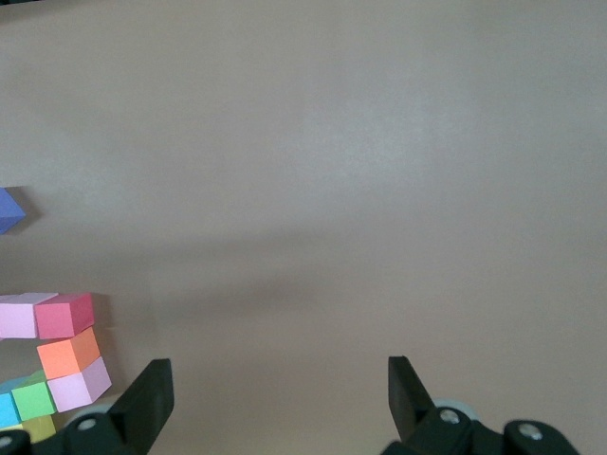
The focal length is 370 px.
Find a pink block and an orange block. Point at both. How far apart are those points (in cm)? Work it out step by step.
Pink block: pixel (74, 391), depth ≈ 61.9 cm
Orange block: pixel (64, 357), depth ≈ 61.2 cm
Offset across the image ≈ 6.1 cm
Depth offset = 61.9 − 61.2 = 0.7 cm
Distance = √(offset across the image² + depth offset²) = √(6.1² + 0.7²) = 6.1 cm
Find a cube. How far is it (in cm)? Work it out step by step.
Pixel: (62, 317)
Edge pixels: (62, 295), (66, 337)
Size in pixels = √((66 − 62)² + (337 − 295)²) = 42 px
Actual size ≈ 7.3 cm
Depth = focal length × actual size / size in pixels = 370 × 7.3 / 42 = 64.3 cm
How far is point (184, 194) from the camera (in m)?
0.633
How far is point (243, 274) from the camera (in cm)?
64.6
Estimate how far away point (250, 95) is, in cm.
60.9
